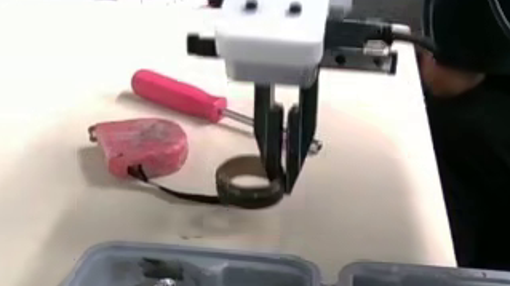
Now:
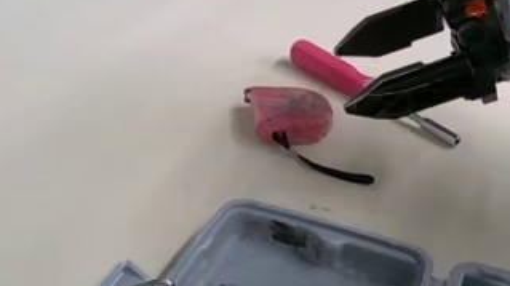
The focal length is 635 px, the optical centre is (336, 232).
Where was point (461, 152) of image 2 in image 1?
[325, 157]
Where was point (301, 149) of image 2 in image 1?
[161, 180]
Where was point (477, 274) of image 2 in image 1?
[365, 272]
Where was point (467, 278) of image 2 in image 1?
[356, 279]
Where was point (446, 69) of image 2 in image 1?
moved
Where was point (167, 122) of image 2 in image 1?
[5, 176]
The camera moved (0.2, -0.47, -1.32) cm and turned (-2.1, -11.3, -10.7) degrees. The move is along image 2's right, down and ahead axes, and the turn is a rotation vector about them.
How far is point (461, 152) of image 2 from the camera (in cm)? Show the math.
Match in image 1: (325, 157)
Lens distortion: small
Without the rotation = (325, 157) rotated by (2.1, 11.3, 10.7) degrees = (468, 143)
Shift in y = 143 − 152 = -9 px, too small to triangulate
Estimated depth ≈ 44.3 cm
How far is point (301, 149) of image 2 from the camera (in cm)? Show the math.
Match in image 1: (161, 180)
Lens distortion: small
Without the rotation = (161, 180) rotated by (2.1, 11.3, 10.7) degrees = (304, 139)
Shift in y = 139 − 149 = -10 px
Pixels from centre = 139 − 232 = -93 px
Depth = (focal length × move down − pixels from centre × move ahead) ÷ shift = (635 × (-0.47) − (-93) × (-1.32)) ÷ (-10) = (-298.45 − 122.76) ÷ (-10) = -421.21 ÷ (-10) = 42.1 cm
